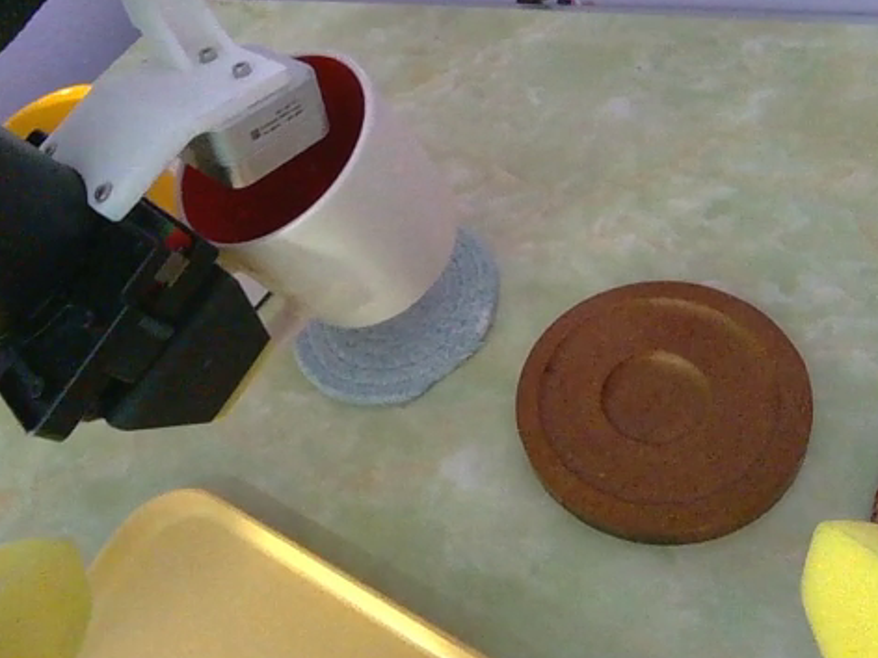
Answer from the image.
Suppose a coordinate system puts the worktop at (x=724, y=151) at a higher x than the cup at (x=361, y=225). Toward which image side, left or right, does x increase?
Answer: right
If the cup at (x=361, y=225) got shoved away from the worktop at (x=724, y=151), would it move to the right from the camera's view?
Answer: no
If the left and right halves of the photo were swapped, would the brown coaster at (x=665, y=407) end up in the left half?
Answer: yes
